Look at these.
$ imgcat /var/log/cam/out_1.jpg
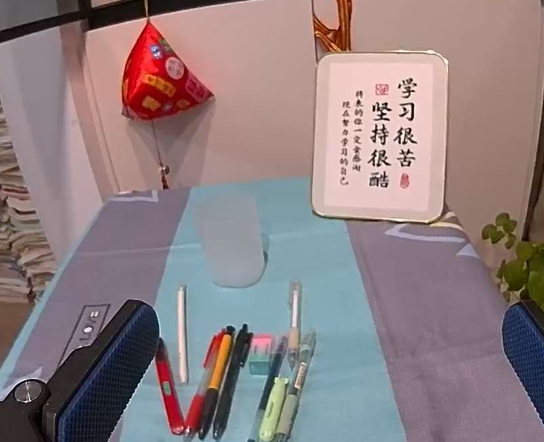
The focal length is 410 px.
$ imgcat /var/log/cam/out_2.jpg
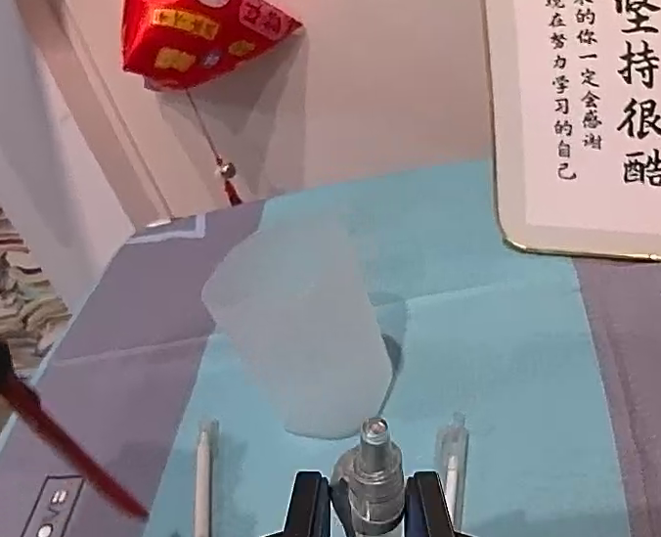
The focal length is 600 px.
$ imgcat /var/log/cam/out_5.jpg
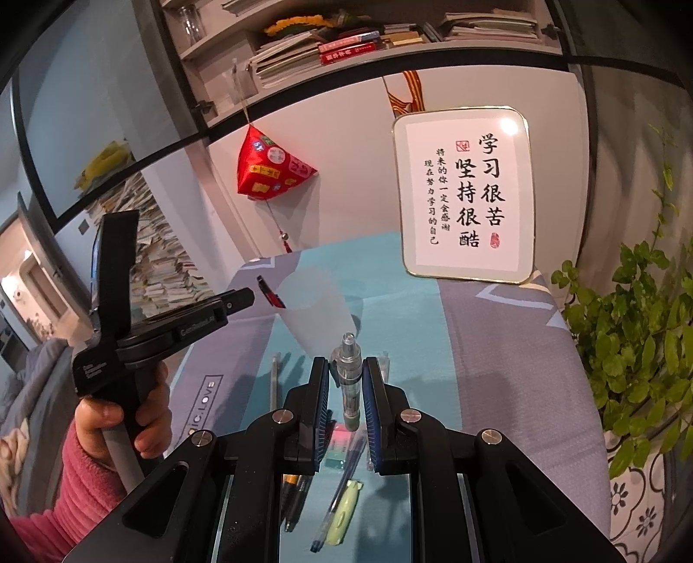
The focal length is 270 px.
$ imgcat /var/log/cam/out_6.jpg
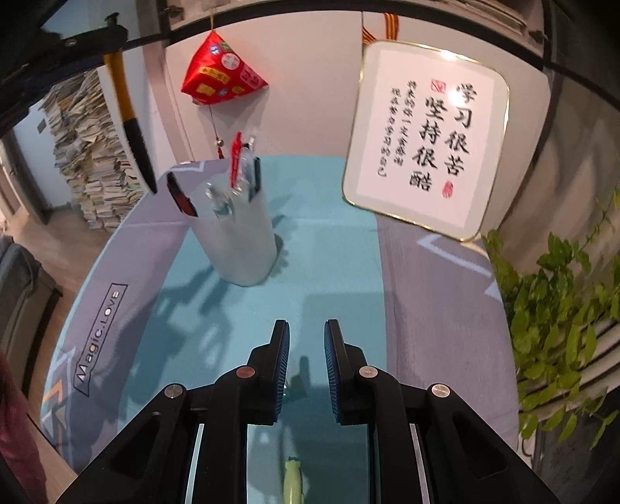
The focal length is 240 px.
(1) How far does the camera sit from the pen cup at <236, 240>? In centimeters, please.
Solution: About 19cm
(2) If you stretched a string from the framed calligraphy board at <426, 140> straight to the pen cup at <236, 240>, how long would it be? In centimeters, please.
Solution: About 24cm
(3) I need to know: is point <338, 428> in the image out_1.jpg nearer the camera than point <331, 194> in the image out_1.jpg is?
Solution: Yes
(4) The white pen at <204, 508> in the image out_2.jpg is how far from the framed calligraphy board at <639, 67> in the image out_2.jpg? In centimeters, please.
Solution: About 35cm
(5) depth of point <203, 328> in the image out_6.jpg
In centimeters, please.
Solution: About 21cm
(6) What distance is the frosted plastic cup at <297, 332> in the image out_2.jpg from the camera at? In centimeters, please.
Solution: About 27cm
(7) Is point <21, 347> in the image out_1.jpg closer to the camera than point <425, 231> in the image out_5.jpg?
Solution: No
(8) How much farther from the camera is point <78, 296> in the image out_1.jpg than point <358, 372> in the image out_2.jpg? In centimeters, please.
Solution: 21cm
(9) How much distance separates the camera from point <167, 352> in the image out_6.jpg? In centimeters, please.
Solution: About 20cm
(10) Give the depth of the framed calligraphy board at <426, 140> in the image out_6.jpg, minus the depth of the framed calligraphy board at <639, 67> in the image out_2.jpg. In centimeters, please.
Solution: -8cm
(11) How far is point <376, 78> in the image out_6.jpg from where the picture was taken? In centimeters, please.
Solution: About 22cm
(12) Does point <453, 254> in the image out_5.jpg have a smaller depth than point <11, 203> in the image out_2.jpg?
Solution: Yes
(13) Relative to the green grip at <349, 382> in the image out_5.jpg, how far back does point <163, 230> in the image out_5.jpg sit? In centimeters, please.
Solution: About 75cm
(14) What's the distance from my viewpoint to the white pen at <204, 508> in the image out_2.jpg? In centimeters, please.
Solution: About 30cm
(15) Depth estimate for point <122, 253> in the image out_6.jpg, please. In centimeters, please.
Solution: About 28cm
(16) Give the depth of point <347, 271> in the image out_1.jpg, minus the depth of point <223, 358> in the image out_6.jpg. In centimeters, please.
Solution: 29cm
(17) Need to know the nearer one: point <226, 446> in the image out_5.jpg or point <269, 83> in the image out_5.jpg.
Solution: Point <226, 446> in the image out_5.jpg
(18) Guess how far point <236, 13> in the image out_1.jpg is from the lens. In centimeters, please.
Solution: About 76cm
